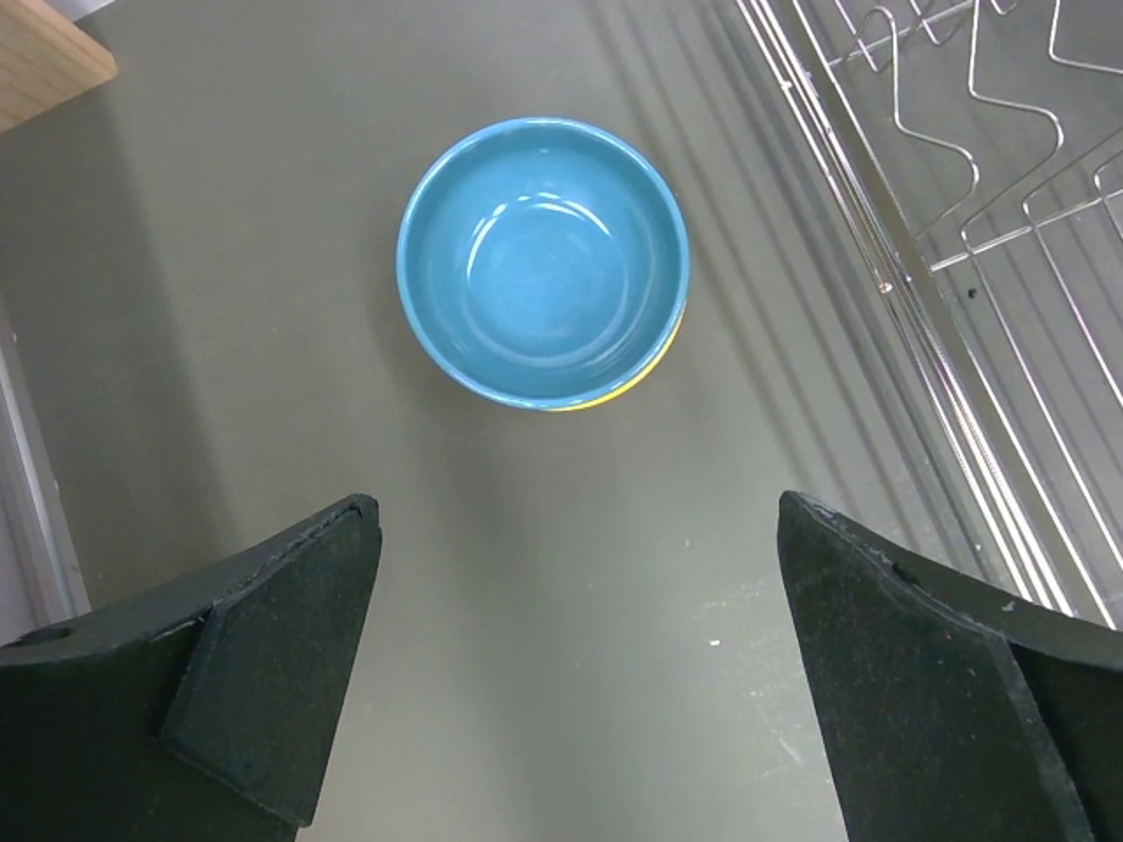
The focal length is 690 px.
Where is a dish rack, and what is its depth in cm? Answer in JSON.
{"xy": [960, 123], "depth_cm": 33.3}
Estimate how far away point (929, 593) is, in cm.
8.9
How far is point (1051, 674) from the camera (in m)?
0.062
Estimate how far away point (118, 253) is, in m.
0.397
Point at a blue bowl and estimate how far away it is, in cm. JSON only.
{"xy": [544, 249], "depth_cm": 31.3}
